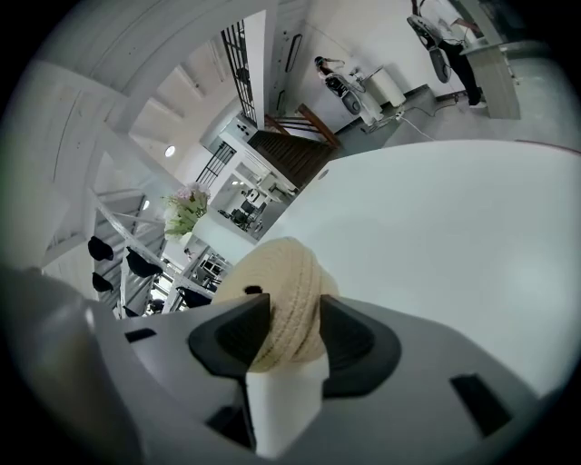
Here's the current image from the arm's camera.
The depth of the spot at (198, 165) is 500.8 centimetres.
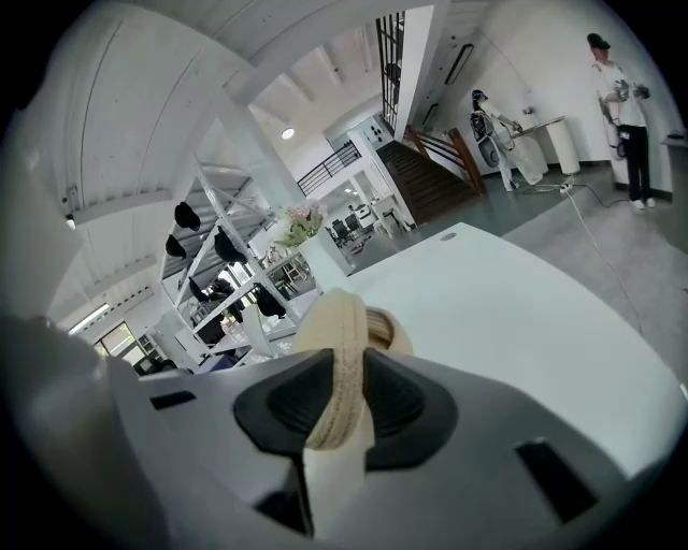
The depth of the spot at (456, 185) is 263.8 centimetres.
